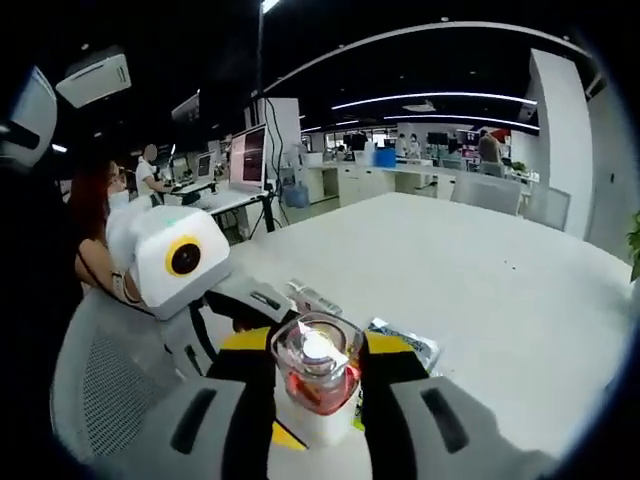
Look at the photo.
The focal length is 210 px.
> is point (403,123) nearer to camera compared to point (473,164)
no
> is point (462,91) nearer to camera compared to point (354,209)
no
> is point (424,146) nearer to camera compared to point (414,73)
no
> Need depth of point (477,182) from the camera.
approx. 0.90 metres
